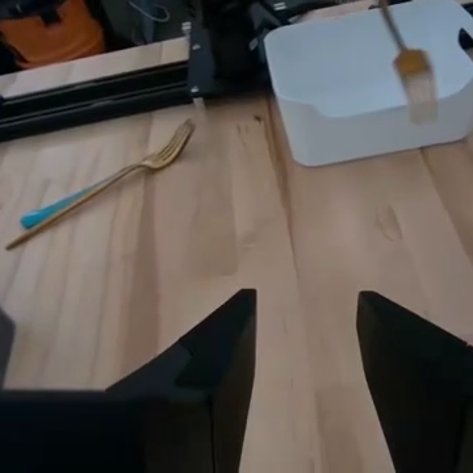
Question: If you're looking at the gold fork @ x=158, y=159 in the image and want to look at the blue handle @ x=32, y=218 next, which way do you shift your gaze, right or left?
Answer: left

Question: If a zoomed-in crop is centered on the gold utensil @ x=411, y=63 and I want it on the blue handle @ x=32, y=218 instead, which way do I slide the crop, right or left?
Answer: left

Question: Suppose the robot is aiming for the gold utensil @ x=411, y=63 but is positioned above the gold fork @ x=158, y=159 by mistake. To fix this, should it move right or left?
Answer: right

